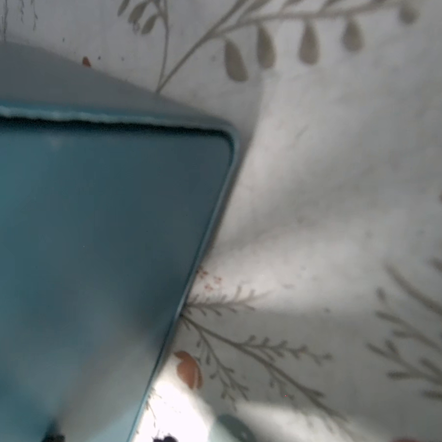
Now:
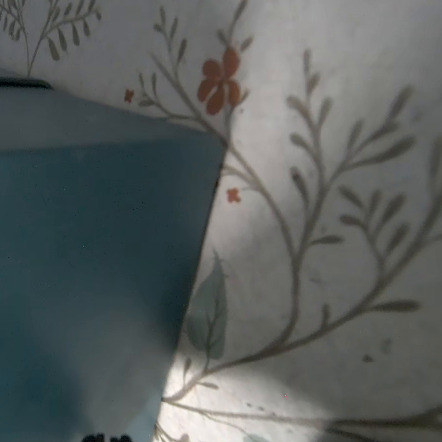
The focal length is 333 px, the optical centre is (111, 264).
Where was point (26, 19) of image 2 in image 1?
[175, 2]
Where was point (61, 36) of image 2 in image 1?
[264, 43]
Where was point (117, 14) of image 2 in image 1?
out of view
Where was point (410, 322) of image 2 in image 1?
out of view
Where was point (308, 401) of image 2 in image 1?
out of view
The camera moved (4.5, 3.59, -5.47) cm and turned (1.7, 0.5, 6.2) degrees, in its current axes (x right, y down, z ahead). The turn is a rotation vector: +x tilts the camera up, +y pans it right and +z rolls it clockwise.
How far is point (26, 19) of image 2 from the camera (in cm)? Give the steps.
Match in image 1: (175, 2)
Lens distortion: small, but non-square pixels can throw off triangulation
Estimated depth: about 14.1 cm
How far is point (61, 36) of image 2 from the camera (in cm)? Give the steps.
Match in image 1: (264, 43)
Lens distortion: small, but non-square pixels can throw off triangulation
Estimated depth: about 12.5 cm
